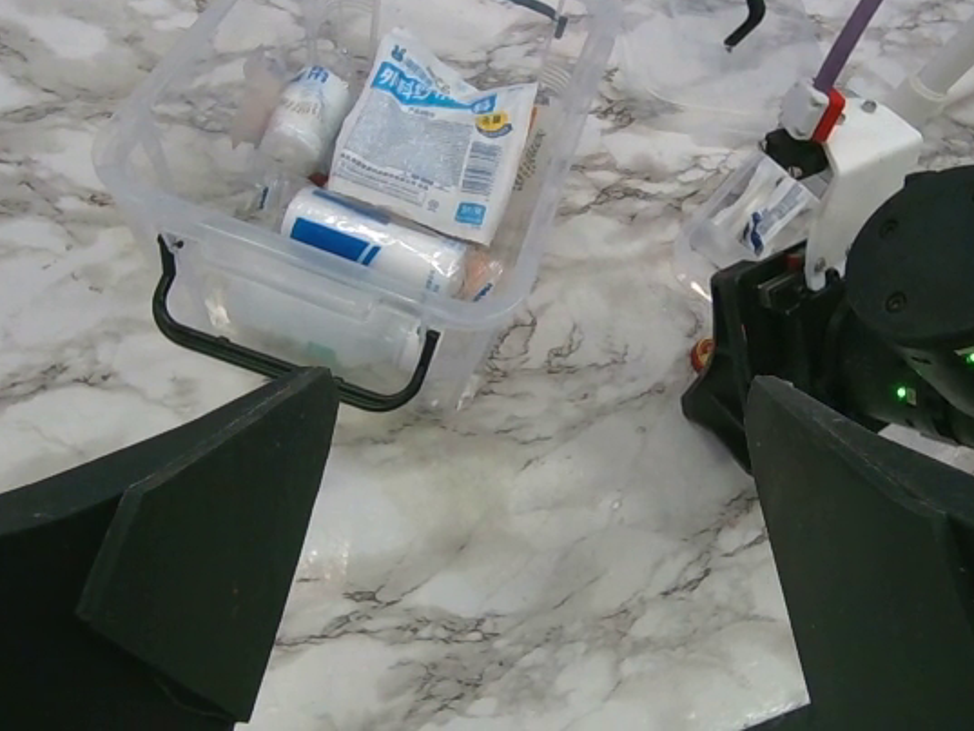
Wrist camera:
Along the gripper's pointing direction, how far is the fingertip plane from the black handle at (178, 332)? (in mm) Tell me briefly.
87 mm ahead.
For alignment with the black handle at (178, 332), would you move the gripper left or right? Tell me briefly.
Left, judging by the image.
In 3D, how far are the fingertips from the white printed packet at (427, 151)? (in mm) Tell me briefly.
Close to 252 mm.
